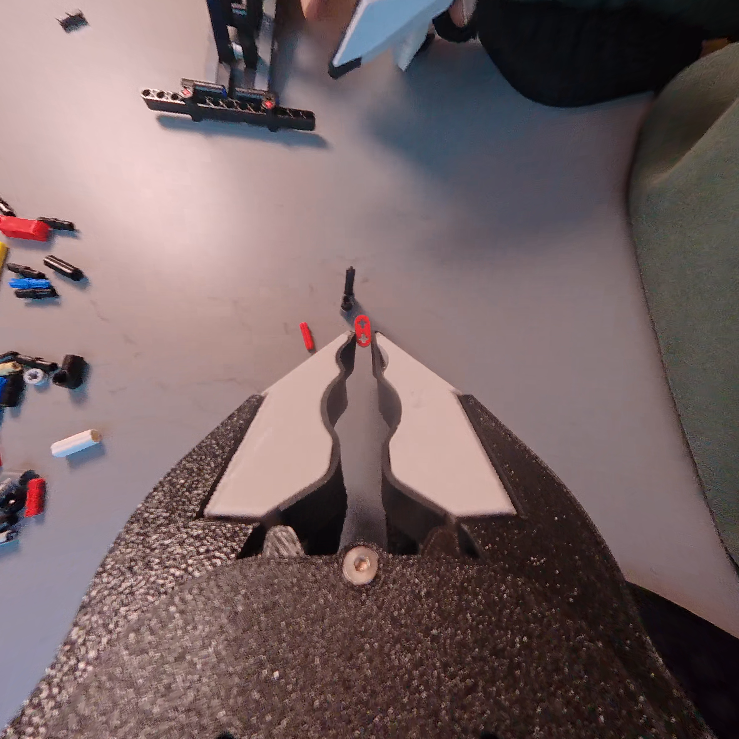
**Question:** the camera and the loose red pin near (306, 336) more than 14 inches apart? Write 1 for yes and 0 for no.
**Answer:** 0

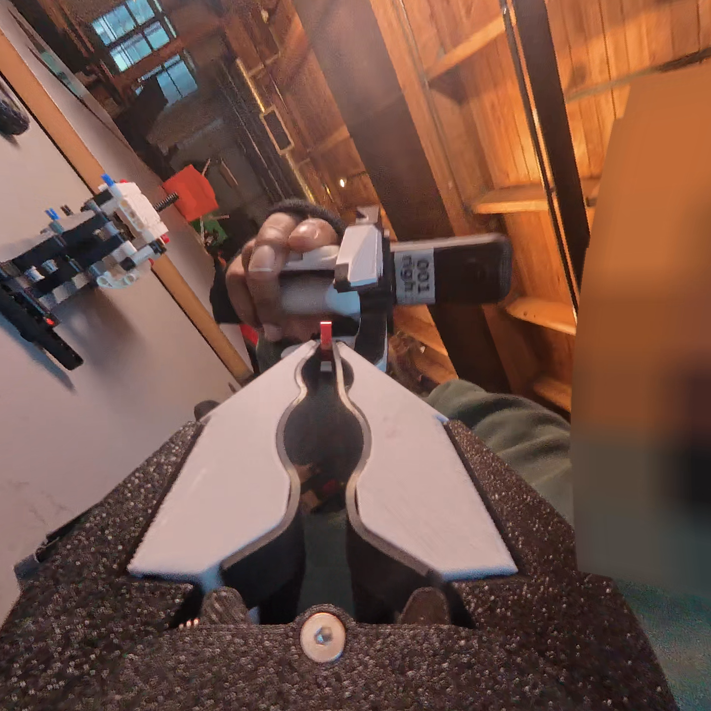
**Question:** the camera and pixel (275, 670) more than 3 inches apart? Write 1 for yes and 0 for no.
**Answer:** 0

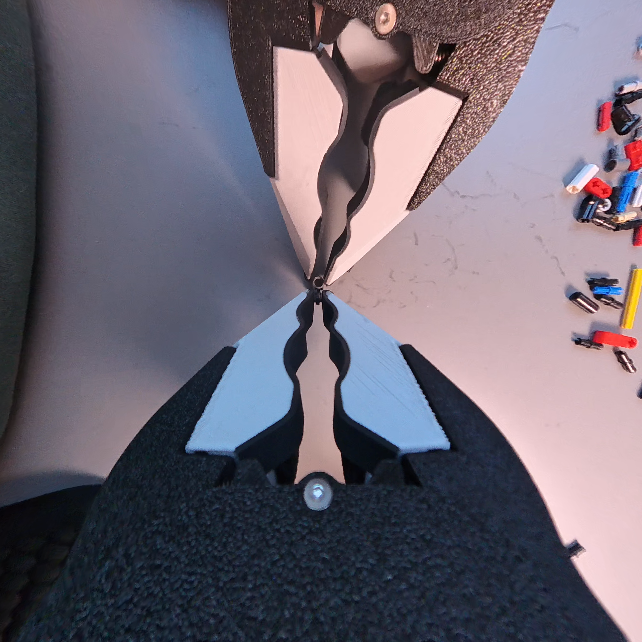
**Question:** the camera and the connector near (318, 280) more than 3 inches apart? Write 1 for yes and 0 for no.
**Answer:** 1

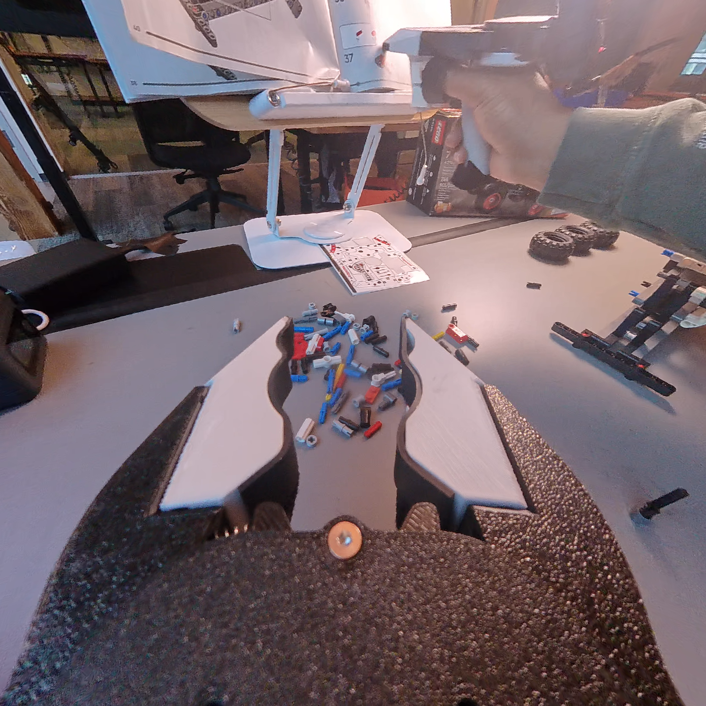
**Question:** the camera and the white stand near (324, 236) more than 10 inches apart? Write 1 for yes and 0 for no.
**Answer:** 1

